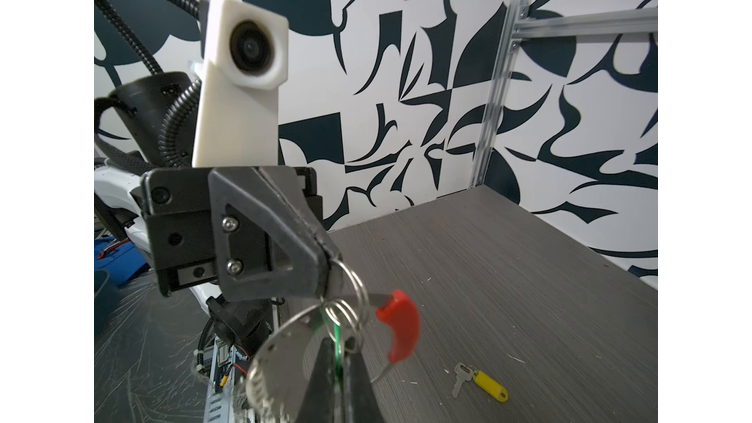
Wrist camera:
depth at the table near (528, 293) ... 53.4cm
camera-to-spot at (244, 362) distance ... 37.7cm
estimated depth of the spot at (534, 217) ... 72.7cm
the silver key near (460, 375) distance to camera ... 40.5cm
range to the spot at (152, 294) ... 49.7cm
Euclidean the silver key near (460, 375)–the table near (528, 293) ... 23.3cm
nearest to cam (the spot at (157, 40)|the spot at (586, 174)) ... the spot at (157, 40)
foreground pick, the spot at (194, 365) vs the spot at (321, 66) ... the spot at (194, 365)
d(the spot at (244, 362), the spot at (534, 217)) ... 77.4cm
